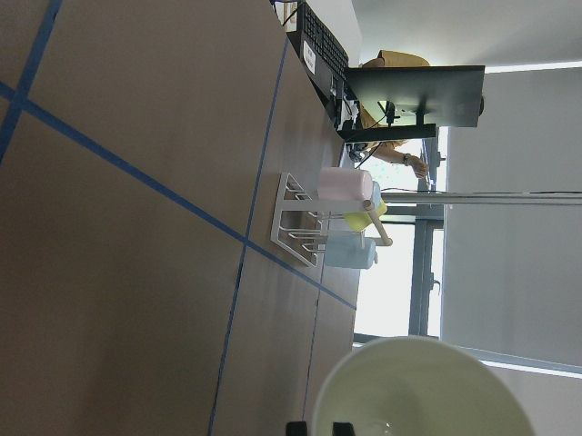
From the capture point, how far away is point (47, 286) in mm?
356

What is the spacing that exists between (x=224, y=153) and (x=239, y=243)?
14.2cm

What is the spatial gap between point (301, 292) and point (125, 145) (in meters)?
0.567

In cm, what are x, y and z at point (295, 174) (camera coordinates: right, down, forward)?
(0.7, -9.2, 85.3)

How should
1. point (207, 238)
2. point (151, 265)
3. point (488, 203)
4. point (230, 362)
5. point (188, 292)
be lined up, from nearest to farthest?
point (151, 265) < point (188, 292) < point (207, 238) < point (230, 362) < point (488, 203)

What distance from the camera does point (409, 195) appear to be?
55.03 inches

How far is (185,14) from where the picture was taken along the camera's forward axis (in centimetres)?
51.0

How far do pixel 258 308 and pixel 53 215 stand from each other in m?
0.423

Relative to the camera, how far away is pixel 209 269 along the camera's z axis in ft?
1.906

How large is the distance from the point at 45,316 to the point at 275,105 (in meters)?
0.527

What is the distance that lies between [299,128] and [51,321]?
61.5cm

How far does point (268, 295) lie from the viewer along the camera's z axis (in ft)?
2.496

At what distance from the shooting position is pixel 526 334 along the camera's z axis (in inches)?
88.62

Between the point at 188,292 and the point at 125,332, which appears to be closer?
the point at 125,332

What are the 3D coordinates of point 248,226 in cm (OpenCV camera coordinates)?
(-6.9, 1.0, 68.2)

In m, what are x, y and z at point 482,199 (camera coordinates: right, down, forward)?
(0.606, -0.067, 1.342)

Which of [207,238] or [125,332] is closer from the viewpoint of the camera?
[125,332]

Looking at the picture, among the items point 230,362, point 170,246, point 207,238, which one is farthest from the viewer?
point 230,362

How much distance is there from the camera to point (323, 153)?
3.322 ft

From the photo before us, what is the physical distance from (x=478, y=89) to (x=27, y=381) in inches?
42.06

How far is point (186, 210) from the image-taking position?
1.735 ft

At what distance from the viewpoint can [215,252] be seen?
594 millimetres

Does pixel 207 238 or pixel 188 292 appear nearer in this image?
pixel 188 292
